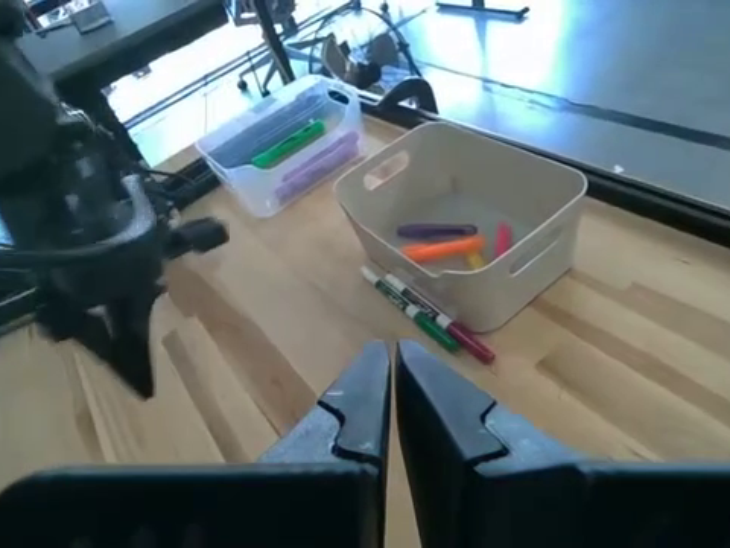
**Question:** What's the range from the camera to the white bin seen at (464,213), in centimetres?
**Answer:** Looks like 50.8 cm.

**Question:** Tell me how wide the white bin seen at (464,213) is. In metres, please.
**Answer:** Approximately 0.220 m.

